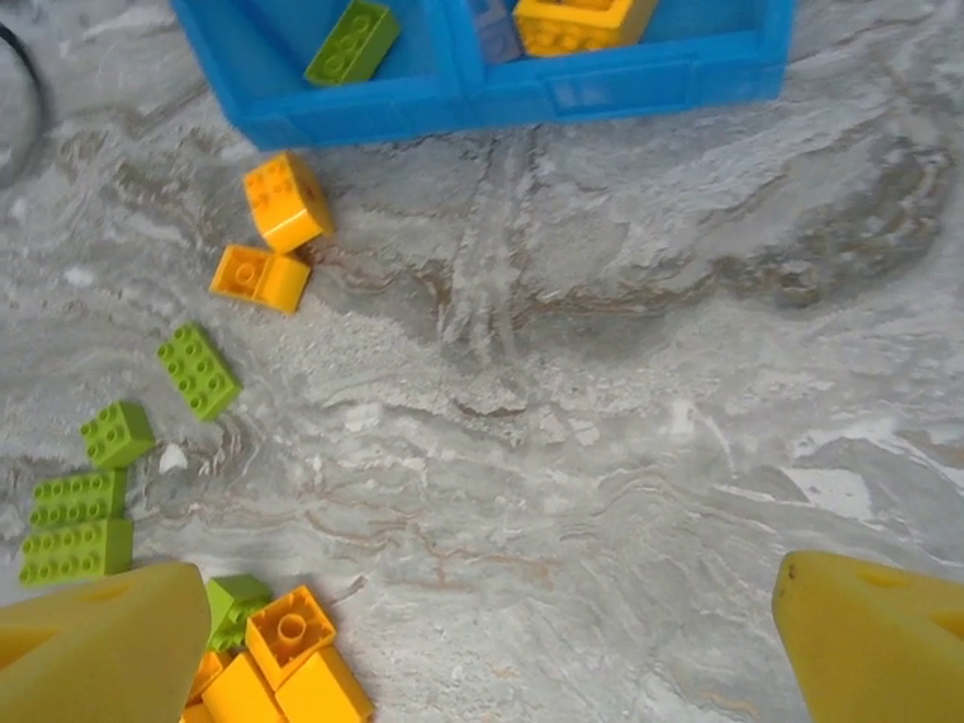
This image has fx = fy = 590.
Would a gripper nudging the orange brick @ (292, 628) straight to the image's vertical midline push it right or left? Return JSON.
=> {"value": "right"}
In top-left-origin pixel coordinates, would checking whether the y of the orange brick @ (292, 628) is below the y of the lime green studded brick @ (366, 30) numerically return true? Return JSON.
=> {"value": "no"}
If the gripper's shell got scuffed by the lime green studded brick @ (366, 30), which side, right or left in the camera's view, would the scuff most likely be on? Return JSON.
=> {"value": "left"}
